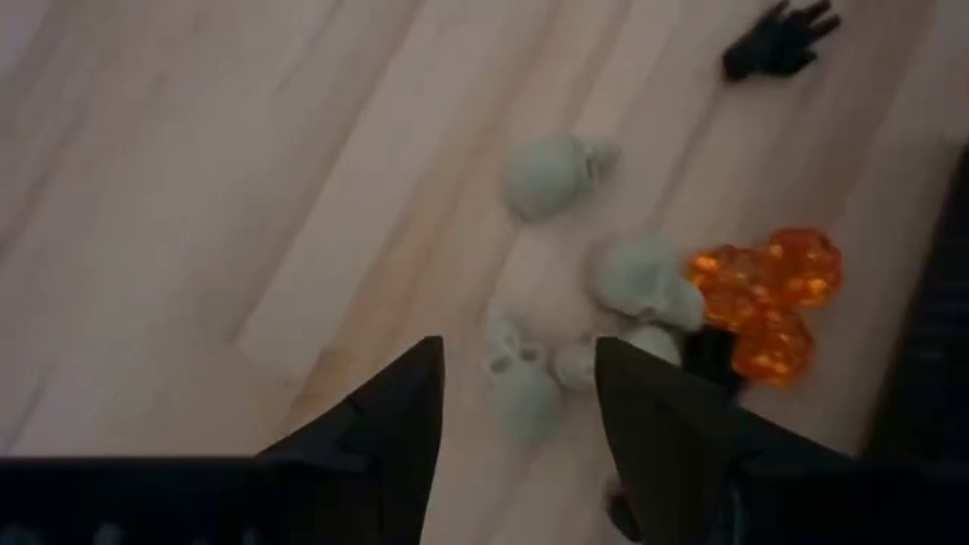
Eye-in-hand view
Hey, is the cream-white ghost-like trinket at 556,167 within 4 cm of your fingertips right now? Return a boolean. False
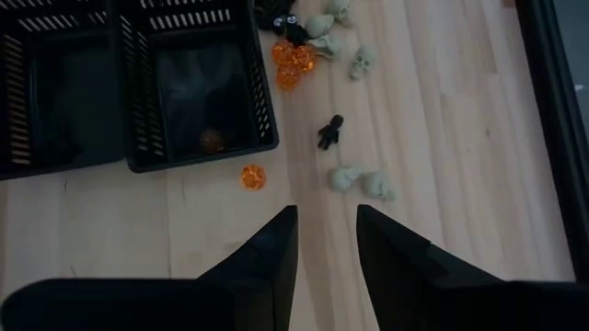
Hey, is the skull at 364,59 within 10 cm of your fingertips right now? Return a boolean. False
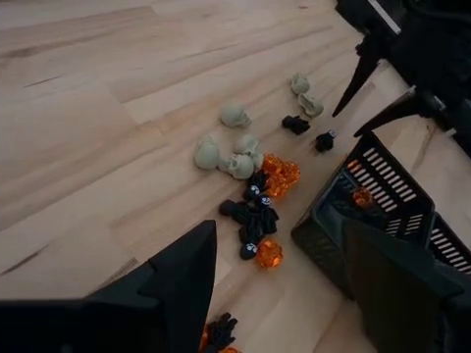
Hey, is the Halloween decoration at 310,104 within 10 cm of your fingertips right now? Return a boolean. False
